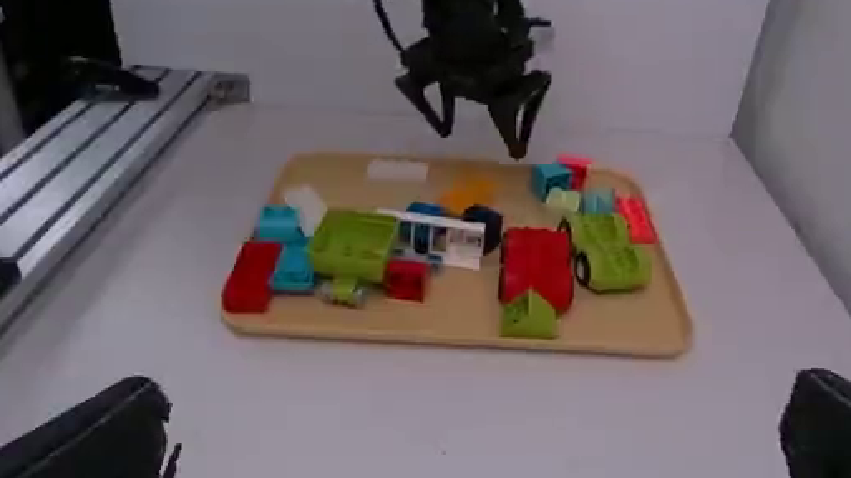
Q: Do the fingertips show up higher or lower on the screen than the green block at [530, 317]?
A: lower
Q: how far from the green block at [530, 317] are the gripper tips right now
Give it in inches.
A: 16.3
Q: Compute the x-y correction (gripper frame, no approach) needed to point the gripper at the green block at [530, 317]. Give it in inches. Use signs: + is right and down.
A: (1.6, 9.7)
